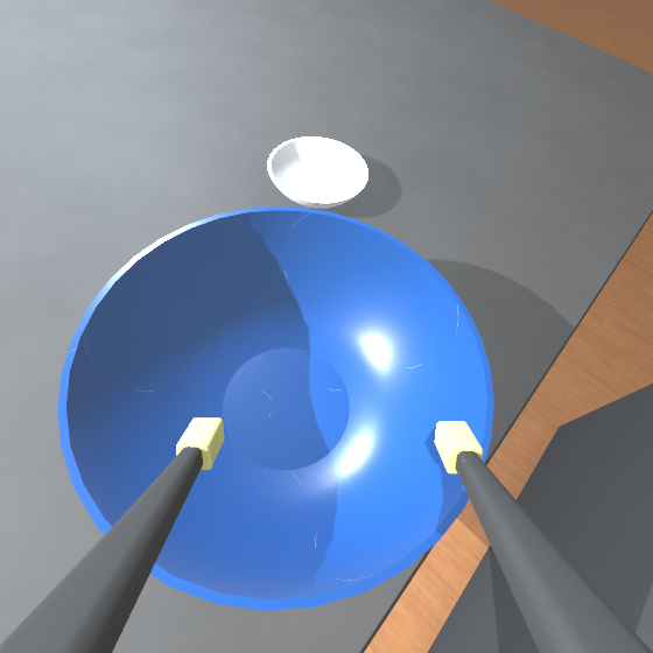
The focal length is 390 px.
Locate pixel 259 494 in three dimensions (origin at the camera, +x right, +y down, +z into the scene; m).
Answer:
(-0.034, 0.085, 0.196)

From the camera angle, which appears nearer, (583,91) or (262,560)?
(262,560)

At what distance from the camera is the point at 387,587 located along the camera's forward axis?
0.188 meters

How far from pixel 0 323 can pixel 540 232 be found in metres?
0.402

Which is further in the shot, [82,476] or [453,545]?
[453,545]

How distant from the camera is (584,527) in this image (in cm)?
63.6

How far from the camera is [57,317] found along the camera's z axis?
0.243m

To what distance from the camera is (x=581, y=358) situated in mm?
1178

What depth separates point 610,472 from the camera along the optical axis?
27.05 inches

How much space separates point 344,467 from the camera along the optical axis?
20.8 centimetres

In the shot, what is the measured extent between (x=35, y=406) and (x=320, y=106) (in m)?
0.357

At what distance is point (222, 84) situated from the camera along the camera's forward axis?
39.4 cm

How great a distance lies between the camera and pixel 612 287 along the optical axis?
4.408 ft

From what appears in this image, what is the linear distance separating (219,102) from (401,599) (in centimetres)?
94.9

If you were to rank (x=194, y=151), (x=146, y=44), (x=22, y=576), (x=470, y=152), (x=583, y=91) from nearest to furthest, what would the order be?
(x=22, y=576), (x=194, y=151), (x=470, y=152), (x=146, y=44), (x=583, y=91)

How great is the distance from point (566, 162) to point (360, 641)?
436mm

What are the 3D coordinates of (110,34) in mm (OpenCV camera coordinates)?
(-236, -319, 421)

